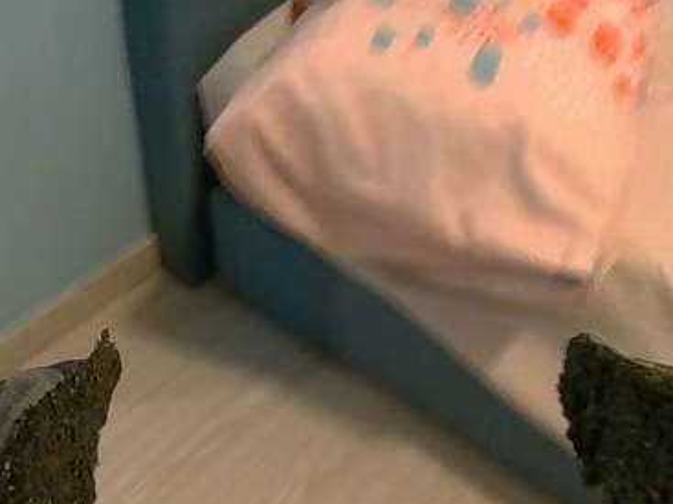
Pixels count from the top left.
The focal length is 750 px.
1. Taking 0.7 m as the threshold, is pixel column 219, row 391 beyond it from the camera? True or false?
True.
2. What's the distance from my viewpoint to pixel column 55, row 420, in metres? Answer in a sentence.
Looking through the camera, pixel column 55, row 420 is about 0.081 m away.
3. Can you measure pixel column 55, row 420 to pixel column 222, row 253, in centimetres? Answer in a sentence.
The segment joining pixel column 55, row 420 and pixel column 222, row 253 has a length of 95.6 cm.
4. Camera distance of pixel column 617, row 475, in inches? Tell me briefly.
Pixel column 617, row 475 sits 3.7 in from the camera.
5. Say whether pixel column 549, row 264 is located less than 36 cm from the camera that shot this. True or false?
False.
